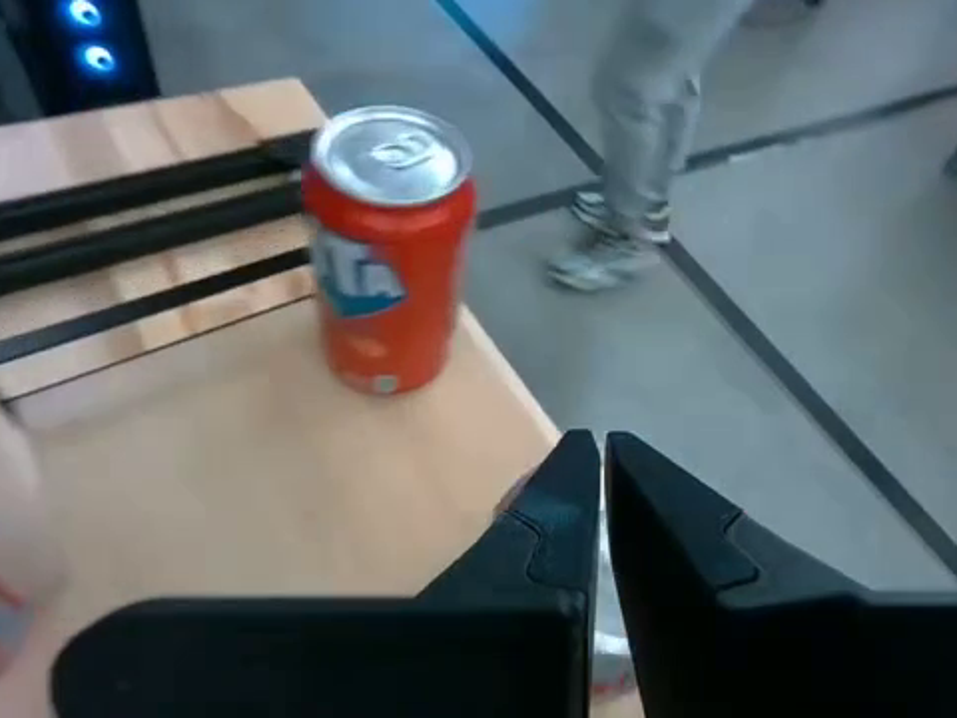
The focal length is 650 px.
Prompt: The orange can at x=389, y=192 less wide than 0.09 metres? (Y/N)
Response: Y

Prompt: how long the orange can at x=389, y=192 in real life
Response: Roughly 0.124 metres

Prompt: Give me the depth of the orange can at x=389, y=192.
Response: Roughly 0.225 metres

